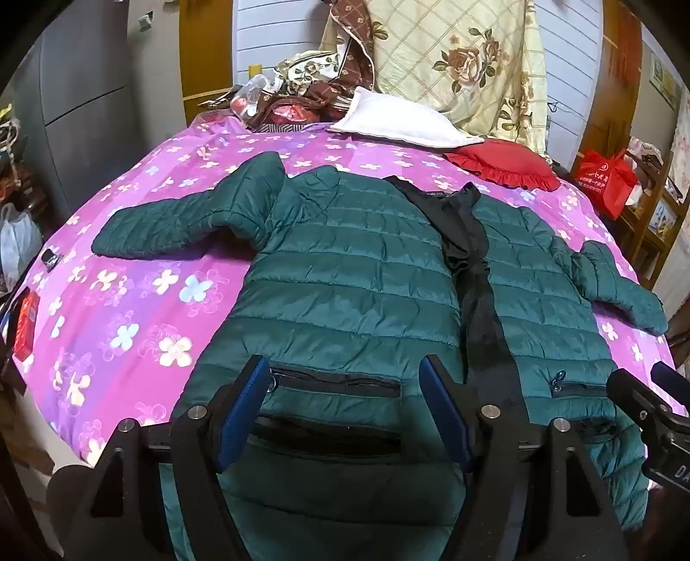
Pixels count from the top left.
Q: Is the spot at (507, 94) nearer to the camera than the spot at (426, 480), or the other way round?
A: The spot at (426, 480), by the look of it.
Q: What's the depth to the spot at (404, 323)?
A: Approximately 0.221 m.
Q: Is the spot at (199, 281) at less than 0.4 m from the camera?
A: Yes
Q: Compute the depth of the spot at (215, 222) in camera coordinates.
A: About 0.245 m from the camera.
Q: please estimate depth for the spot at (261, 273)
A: I'd estimate 0.253 m.
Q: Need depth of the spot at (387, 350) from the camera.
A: About 0.202 m from the camera.
